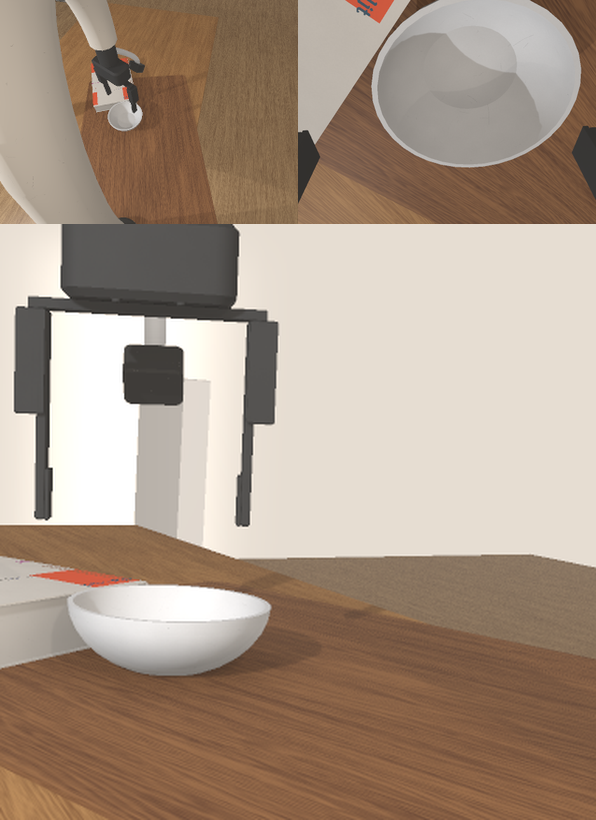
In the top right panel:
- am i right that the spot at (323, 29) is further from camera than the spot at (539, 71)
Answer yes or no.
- no
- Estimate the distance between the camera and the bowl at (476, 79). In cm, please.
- around 17.3 centimeters
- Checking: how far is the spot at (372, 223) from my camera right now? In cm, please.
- around 29.2 centimeters
